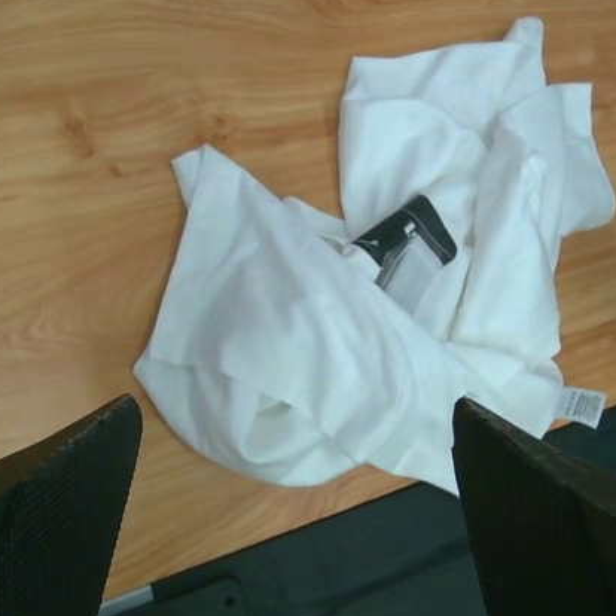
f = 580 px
Suppose the arm on whichever side of the frame is closer handles the small white tag at pixel (581, 406). Is that the right-side arm?
Answer:
yes
If the gripper and the small white tag at pixel (581, 406) were listed in the camera's left-to-right order, would the small white tag at pixel (581, 406) come first?
Answer:
no
